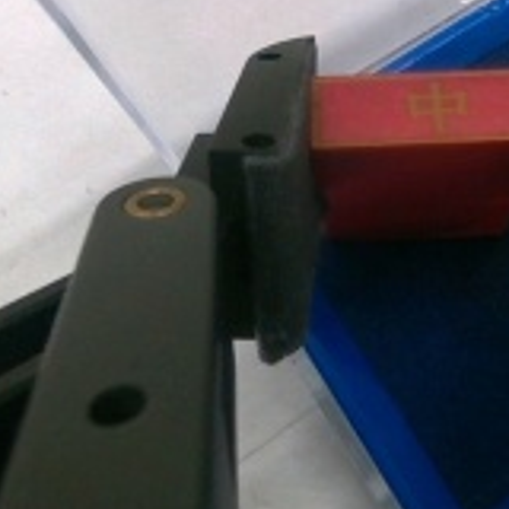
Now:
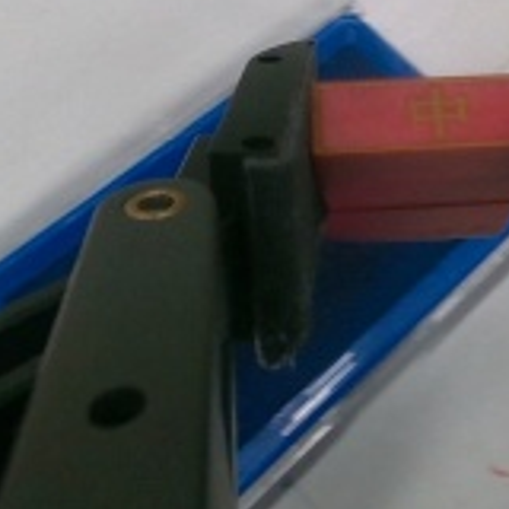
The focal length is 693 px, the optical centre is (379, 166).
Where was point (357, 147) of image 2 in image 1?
moved
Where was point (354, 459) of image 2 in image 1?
out of view
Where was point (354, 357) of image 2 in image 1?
out of view
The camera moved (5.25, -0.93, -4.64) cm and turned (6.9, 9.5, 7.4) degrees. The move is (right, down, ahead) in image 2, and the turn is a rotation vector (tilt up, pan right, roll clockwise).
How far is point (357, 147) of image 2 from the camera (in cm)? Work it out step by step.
Same point in image 1: it moved, so can't triangulate
Depth by eye ≈ 9.8 cm
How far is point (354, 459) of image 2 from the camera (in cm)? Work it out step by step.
Same point in image 1: out of view, so can't triangulate
Depth by eye ≈ 17.2 cm
